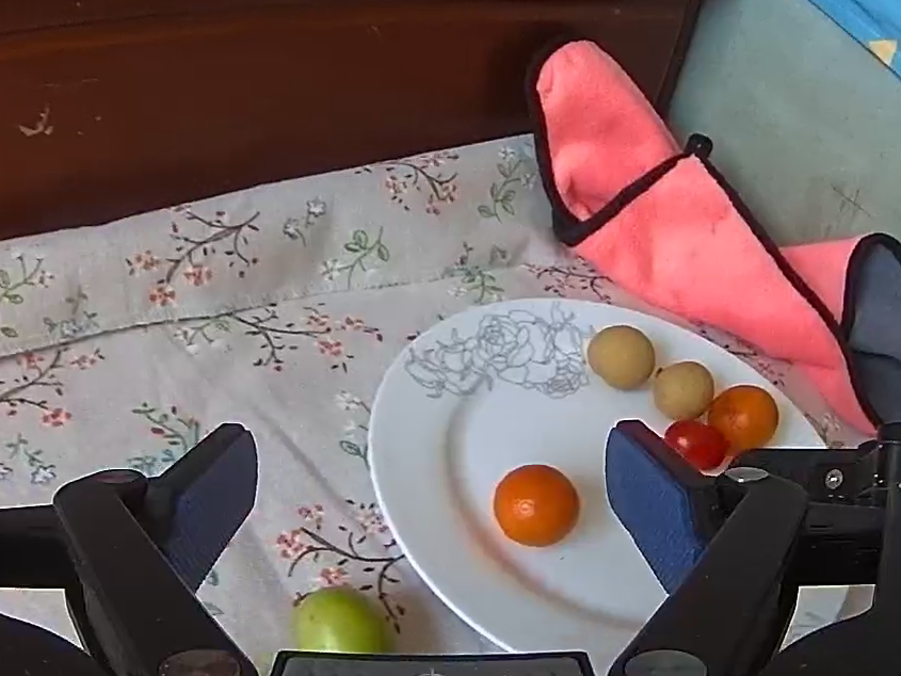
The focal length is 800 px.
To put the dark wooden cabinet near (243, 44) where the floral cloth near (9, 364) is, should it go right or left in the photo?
Left

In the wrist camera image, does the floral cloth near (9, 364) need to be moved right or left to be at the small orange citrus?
Right

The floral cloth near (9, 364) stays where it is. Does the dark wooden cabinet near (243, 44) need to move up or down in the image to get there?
Down

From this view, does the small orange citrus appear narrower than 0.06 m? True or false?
True

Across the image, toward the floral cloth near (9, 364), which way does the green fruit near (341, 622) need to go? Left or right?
Left

